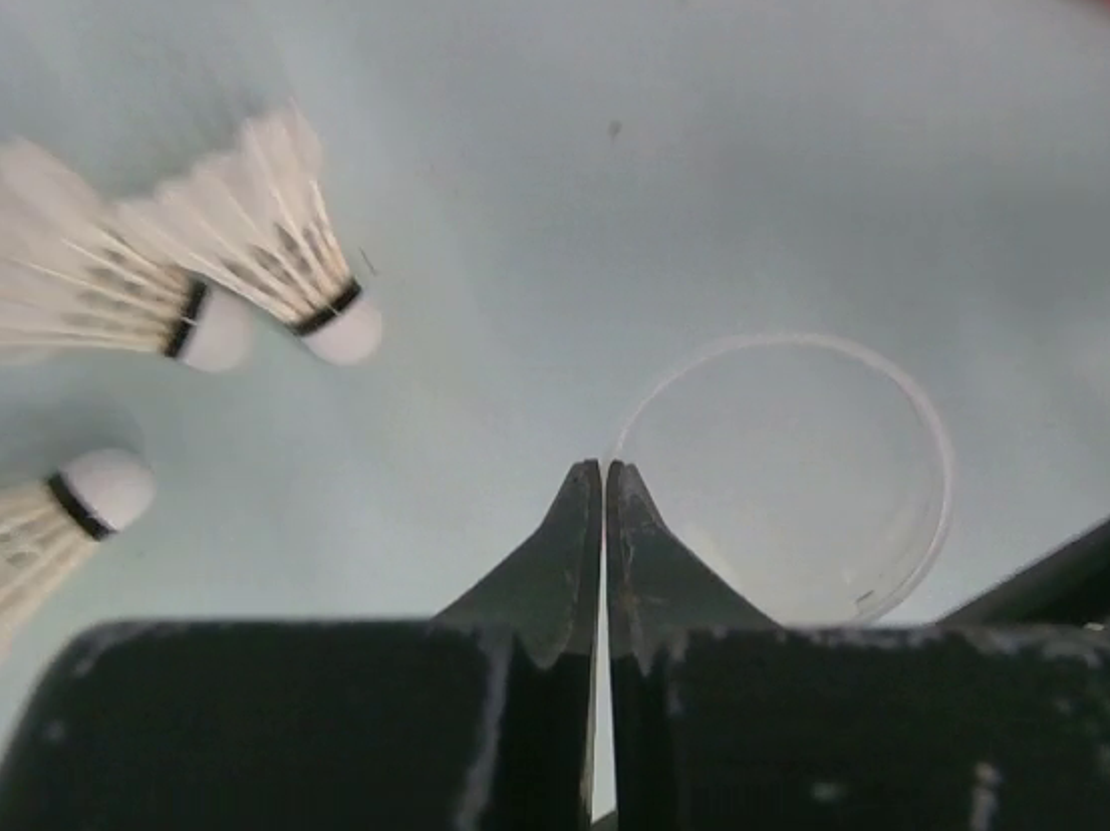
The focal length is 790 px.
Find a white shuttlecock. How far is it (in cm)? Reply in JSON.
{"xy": [241, 219], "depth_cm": 22.7}
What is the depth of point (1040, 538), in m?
0.36
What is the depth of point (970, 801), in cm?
3.0
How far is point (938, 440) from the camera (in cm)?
34.0
